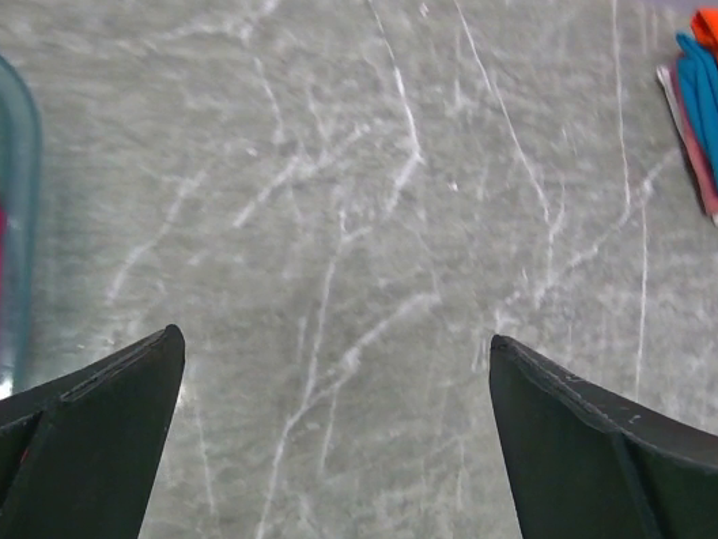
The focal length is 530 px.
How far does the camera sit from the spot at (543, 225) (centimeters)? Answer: 49.2 cm
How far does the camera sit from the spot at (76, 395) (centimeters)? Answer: 9.6 cm
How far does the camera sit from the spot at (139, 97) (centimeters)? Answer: 40.9 cm
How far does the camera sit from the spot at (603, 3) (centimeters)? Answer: 64.6 cm
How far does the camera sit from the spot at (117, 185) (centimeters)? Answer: 37.9 cm
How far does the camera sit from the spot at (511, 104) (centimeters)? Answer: 53.5 cm
